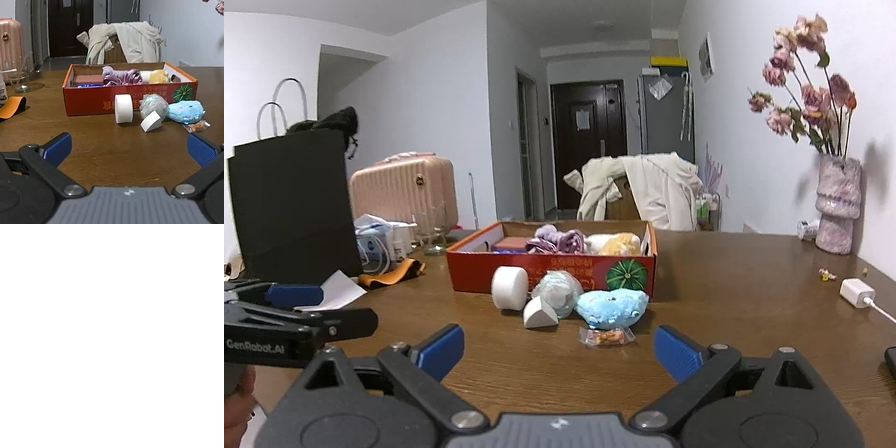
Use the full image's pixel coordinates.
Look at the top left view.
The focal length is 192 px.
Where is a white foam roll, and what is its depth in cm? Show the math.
Location: (124, 108)
Edges: (122, 94), (124, 123)
Size in the image = √((124 - 122)² + (123 - 94)²) = 29 px
Actual size ≈ 5.9 cm
Distance from the camera = focal length · actual size / size in the image = 192 · 5.9 / 29 = 39.1 cm
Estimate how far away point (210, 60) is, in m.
1.317
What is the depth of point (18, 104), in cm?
42.0
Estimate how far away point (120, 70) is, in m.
0.635
